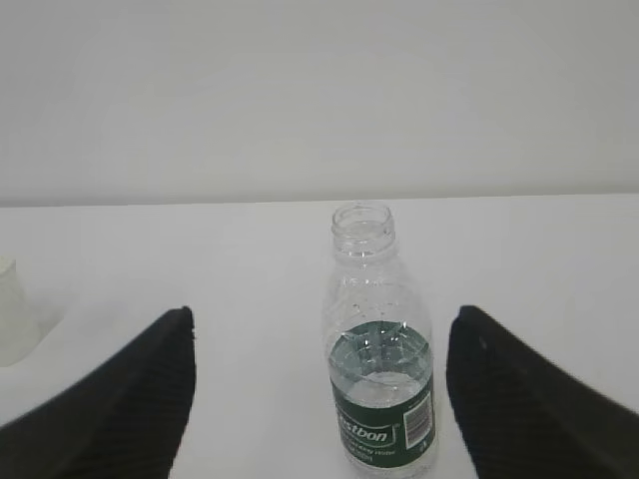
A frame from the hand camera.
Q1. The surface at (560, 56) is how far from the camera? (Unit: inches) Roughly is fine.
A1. Somewhere near 19 in.

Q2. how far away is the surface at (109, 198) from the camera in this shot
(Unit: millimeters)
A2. Around 700 mm.

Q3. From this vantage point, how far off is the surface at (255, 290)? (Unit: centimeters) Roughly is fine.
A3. It's about 48 cm away.

